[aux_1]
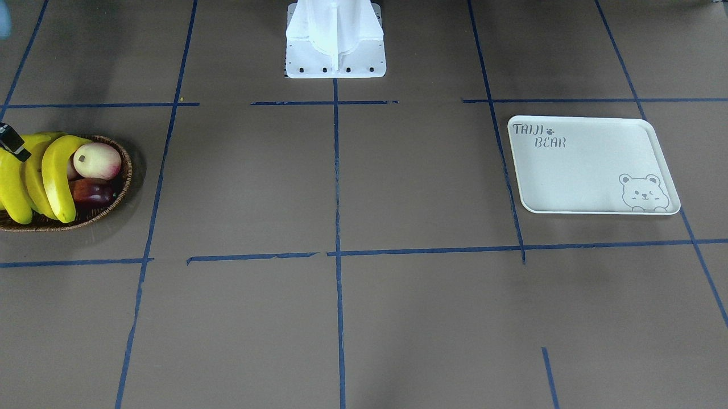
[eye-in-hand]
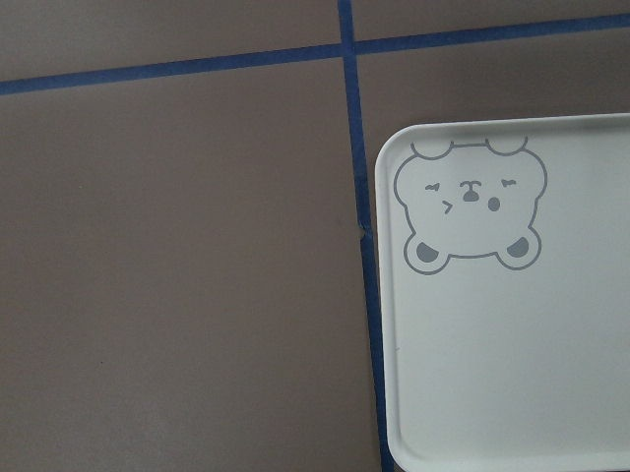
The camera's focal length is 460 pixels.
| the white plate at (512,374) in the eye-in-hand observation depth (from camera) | 13.8 inches. |
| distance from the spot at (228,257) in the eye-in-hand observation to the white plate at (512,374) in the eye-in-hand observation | 9.3 inches. |
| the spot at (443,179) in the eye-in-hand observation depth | 13.5 inches. |
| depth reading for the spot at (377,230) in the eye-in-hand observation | 13.7 inches. |
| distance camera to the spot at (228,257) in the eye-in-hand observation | 13.9 inches. |
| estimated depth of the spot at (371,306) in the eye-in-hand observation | 13.9 inches. |
